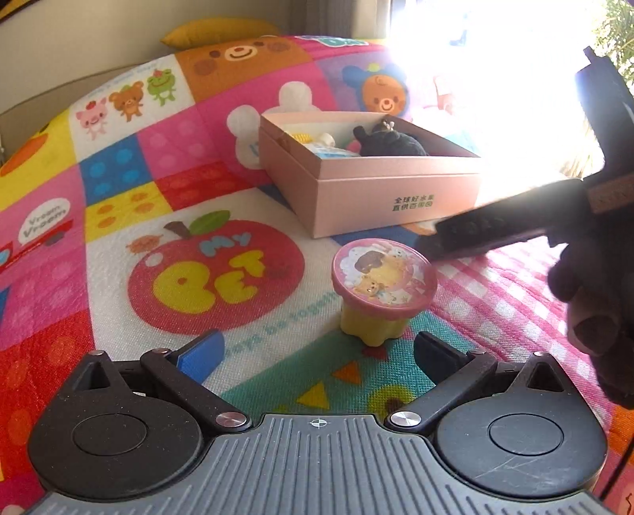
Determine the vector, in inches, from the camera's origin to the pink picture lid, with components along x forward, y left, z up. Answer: (5.6, -1.2, -0.3)
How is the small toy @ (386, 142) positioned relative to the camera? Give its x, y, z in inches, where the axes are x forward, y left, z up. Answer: (11.1, -2.8, 4.8)
